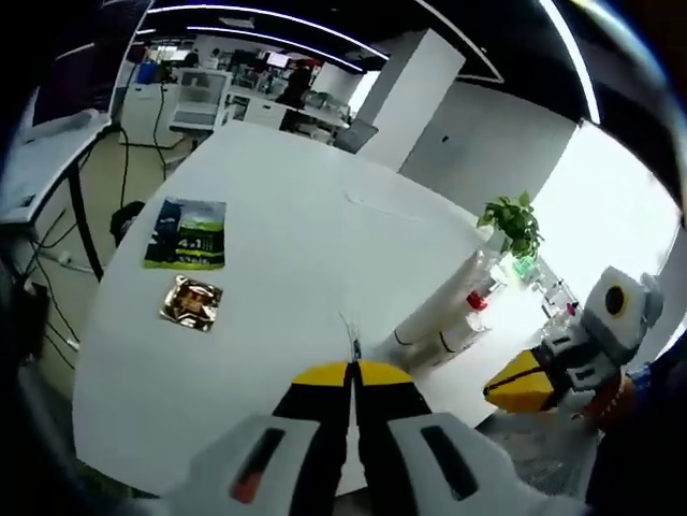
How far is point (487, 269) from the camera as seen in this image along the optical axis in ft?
0.692

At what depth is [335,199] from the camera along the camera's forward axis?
22.52 inches

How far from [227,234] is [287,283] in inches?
4.87

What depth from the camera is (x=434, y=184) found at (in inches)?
125.69

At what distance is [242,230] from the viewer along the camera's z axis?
1.095 ft

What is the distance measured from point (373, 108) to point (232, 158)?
2.713m

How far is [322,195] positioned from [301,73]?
12.850ft

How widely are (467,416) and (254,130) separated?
1080 mm

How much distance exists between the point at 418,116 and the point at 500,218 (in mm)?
2275

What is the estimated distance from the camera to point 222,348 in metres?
0.195

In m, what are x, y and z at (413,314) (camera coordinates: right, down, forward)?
(0.078, 0.066, 0.253)

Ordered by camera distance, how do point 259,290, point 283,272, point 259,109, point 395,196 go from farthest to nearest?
point 259,109 > point 395,196 > point 283,272 > point 259,290

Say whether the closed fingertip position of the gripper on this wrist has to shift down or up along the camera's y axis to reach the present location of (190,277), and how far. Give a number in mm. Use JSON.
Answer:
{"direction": "up", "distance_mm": 26}

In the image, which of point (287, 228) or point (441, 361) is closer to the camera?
point (441, 361)

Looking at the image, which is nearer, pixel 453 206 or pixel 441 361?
pixel 441 361

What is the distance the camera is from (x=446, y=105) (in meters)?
3.072

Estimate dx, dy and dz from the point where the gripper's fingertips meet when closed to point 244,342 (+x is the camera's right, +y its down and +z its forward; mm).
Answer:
(-108, 39, 89)

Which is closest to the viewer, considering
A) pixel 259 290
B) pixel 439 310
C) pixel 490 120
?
pixel 439 310

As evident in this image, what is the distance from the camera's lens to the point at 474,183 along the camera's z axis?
257.9cm

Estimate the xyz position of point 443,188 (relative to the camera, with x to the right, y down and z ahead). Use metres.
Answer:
(1.423, -1.027, 3.028)

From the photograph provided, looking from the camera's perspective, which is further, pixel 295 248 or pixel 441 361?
pixel 295 248

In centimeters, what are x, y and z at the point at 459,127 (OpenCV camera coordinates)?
(177.3, -206.1, 282.0)

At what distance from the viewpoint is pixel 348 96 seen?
4.810 meters

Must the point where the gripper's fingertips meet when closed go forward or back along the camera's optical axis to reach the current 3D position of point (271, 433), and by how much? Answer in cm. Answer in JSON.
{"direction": "back", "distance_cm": 7.6}

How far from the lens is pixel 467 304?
0.237 m

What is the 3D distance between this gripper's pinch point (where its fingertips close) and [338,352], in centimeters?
14.8

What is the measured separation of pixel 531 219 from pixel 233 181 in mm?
1278
